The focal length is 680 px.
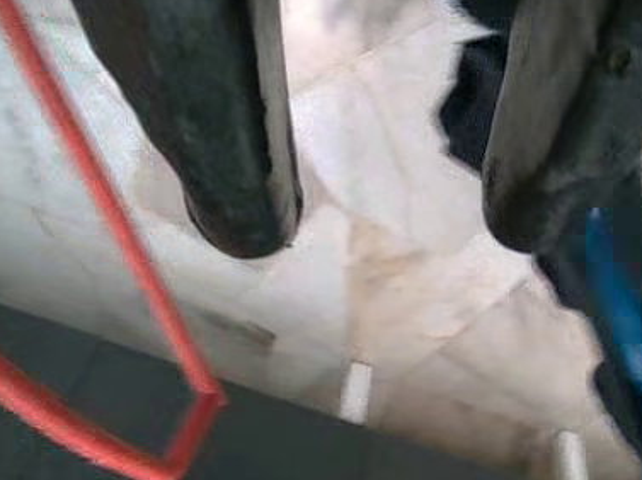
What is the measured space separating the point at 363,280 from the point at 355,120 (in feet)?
0.92

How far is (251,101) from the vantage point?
0.218 ft

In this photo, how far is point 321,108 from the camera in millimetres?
948

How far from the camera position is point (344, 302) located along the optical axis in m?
1.14

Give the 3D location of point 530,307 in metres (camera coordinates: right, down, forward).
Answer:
(0.339, 0.108, 1.068)

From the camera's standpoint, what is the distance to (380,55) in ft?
2.92

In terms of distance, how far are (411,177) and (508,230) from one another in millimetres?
895

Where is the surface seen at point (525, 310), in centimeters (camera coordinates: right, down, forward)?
(33.3, 11.4, 107.4)

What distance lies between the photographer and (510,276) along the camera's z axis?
1.04 m

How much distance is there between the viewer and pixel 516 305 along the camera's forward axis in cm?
107.1

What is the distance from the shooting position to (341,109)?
3.097ft

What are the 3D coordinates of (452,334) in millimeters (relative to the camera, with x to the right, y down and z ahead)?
(224, 160, 1132)

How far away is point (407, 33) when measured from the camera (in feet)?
2.85

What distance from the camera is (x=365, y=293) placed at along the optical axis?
1118mm

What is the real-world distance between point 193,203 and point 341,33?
2.760 ft
